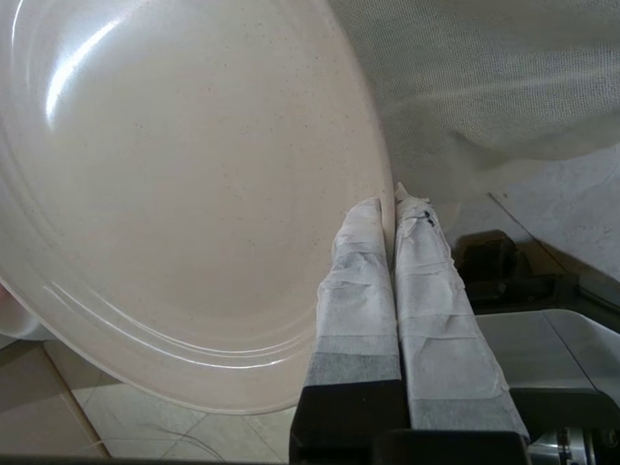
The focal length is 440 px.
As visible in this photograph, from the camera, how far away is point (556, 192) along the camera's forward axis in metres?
0.561

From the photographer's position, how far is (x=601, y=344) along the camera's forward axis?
36.7 cm

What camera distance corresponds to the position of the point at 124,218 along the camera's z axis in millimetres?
203

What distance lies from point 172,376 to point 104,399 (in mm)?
1555

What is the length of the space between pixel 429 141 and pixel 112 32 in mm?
123

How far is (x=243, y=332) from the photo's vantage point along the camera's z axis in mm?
194

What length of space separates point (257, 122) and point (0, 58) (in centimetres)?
10.8

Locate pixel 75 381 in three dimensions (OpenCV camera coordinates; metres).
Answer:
(-0.789, 0.505, 1.556)

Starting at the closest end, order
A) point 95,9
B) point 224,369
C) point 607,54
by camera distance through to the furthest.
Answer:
point 607,54
point 95,9
point 224,369

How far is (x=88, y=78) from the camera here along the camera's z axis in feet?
0.586

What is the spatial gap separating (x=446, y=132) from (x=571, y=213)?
1.645ft

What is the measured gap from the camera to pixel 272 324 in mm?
187

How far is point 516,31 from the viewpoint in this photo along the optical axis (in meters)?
0.126

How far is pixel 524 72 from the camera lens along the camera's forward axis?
13.4 centimetres

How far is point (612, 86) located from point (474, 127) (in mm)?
45

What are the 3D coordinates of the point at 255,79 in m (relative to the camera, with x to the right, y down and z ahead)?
(-0.017, -0.050, 0.146)

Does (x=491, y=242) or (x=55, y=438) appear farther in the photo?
(x=55, y=438)

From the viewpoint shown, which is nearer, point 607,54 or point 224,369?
point 607,54

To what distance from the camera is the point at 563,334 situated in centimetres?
38.3

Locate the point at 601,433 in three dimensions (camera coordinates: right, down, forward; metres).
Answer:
(0.289, 0.199, 0.403)

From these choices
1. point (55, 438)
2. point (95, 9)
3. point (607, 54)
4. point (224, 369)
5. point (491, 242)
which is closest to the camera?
point (607, 54)

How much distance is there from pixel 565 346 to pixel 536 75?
0.341 metres

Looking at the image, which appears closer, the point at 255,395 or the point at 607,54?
the point at 607,54
